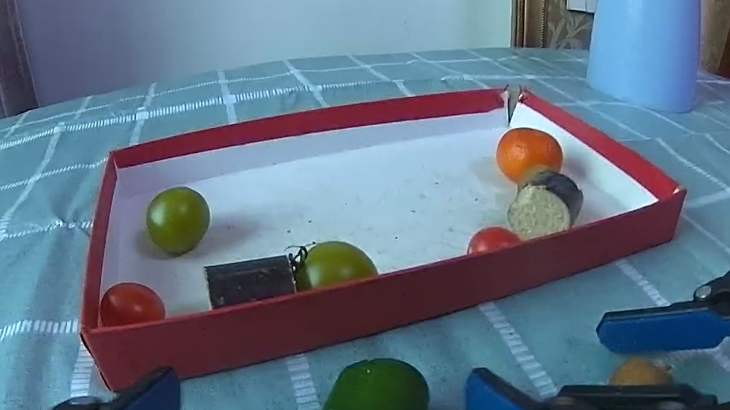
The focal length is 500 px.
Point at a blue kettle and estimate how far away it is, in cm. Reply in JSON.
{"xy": [646, 21], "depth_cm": 44.0}
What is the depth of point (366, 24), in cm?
107.3
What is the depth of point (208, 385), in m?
0.19
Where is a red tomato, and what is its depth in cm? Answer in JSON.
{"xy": [126, 303], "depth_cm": 19.2}
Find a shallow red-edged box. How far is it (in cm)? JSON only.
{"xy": [403, 179], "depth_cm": 31.9}
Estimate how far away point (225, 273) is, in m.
0.19
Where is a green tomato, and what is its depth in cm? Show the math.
Position in the image: (178, 216)
Edge pixels: (156, 245), (198, 193)
Apparent size = sqrt((198 - 156)**2 + (245 - 193)**2) = 67 px
Actual size ~ 3.5 cm
Distance from the camera = focal length * actual size / apparent size = 500 * 3.5 / 67 = 26.1 cm
